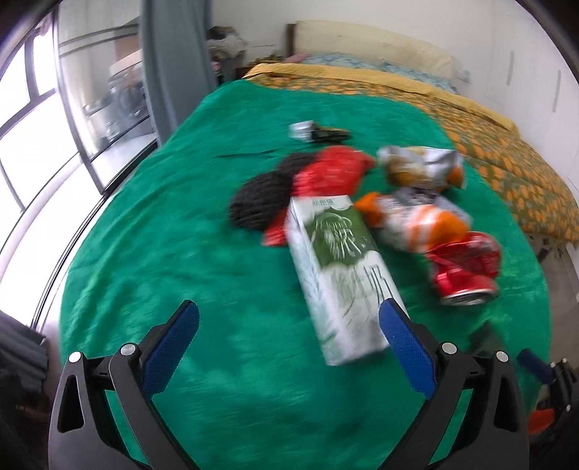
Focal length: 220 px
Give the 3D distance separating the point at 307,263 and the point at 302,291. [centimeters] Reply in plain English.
Approximately 3.6 centimeters.
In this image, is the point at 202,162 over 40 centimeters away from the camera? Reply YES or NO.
NO
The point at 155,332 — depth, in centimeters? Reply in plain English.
Roughly 7.5 centimeters from the viewpoint.
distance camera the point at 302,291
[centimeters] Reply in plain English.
Depth: 17.1 centimeters.
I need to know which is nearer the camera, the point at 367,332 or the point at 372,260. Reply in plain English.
That's the point at 367,332.
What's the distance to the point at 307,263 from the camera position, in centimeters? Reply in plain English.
Approximately 14.5 centimeters.
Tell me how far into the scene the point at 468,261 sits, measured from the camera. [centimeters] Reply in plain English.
Depth: 13.2 centimeters.
